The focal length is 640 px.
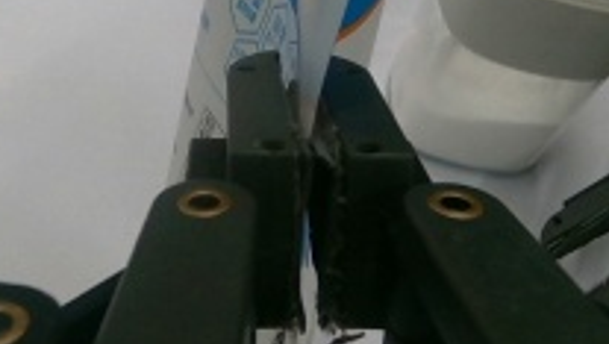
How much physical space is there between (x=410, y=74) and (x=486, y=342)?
0.801ft

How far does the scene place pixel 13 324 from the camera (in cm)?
5.9

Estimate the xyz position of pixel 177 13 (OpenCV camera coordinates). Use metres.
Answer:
(-0.066, -0.083, 0.323)

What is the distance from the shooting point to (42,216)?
0.789ft

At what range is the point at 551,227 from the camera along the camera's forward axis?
0.24 m

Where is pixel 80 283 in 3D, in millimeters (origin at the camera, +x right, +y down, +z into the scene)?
(-82, 41, 229)

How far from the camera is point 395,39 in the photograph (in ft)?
1.14

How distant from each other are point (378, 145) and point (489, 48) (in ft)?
0.57

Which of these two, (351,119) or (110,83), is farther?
(110,83)

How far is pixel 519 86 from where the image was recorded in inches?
10.19

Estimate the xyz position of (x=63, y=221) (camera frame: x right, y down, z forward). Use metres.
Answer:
(-0.093, 0.019, 0.241)

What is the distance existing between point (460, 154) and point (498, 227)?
0.23 metres

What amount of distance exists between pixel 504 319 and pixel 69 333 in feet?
0.14

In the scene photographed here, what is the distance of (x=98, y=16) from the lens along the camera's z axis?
1.012ft

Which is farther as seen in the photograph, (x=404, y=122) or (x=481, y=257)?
(x=404, y=122)

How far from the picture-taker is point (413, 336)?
0.08m

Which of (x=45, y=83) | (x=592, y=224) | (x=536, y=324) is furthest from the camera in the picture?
(x=45, y=83)

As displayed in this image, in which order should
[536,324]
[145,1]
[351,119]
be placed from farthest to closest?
1. [145,1]
2. [351,119]
3. [536,324]

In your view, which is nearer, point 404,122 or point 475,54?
point 475,54

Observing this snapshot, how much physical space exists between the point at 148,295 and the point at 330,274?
34mm

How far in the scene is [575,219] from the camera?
0.24m

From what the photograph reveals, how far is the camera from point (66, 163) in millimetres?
256

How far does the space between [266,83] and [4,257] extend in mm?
165
